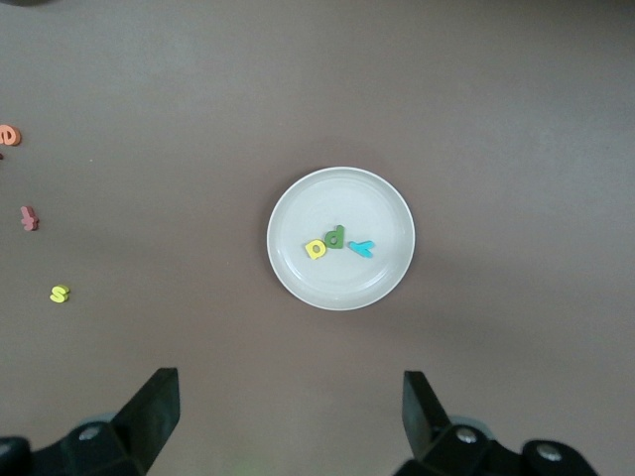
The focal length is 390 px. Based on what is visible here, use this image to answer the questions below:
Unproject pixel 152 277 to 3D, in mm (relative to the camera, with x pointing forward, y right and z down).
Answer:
(551, -241, 54)

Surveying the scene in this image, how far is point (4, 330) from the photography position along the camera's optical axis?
22.40 inches

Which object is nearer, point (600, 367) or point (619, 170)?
point (619, 170)

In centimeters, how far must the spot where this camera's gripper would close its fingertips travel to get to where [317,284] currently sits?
38.4

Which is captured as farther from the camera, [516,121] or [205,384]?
[205,384]

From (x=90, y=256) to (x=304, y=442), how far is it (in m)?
0.435

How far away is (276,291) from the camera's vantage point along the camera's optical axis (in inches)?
21.94

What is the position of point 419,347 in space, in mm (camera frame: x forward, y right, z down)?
(579, 150, 163)

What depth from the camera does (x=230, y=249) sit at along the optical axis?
21.35 inches

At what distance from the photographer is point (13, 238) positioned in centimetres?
53.6

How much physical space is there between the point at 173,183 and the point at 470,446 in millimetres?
500

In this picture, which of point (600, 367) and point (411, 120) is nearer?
point (411, 120)

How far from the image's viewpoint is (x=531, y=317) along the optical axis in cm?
56.9

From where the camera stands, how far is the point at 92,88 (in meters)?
0.490

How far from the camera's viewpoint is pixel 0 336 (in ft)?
1.875

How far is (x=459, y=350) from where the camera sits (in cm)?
58.0

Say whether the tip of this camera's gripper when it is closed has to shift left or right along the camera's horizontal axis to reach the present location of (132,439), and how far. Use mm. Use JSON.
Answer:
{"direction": "left", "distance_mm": 45}

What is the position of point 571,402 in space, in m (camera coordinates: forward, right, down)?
(0.602, 0.398, 0.258)

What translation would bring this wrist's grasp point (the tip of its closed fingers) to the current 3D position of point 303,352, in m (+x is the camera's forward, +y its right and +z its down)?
(0.417, -0.015, 0.111)

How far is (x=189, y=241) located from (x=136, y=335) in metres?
0.172

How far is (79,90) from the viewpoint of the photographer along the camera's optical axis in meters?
0.490

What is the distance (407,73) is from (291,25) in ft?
0.519

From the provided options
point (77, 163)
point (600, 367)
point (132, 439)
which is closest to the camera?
point (132, 439)

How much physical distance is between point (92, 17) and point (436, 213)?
50.7 centimetres

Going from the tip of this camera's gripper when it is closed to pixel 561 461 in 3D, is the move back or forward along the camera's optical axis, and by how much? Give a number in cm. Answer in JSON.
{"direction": "back", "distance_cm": 7.2}

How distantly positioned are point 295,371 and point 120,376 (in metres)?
0.270

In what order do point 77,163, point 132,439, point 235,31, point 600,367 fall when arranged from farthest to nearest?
point 600,367
point 77,163
point 235,31
point 132,439
